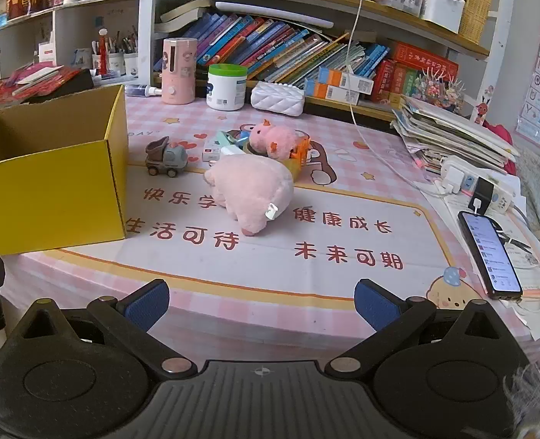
What's the range from the camera to the surface at [211, 106], in cm? Number only.
=> 61.8
Give the pixel coordinates of the phone. It may not be in the frame, in which case answer "can't see it".
=> [490, 256]
So how far away from us is the pink canister in this picture, in cm? Number only. It may not be in the frame, in which case answer "can't see it".
=> 57.2
Is the surface at [81, 114] nearer to the point the photo was taken from than the surface at [56, 37]?
=> yes
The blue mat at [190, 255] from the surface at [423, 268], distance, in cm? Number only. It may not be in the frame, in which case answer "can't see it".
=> can't see it
Check whether the camera can see a green-lidded tub.
=> yes
Locate the open yellow cardboard box with one point. It may not be in the frame, in which case answer "can't see it".
=> [44, 196]
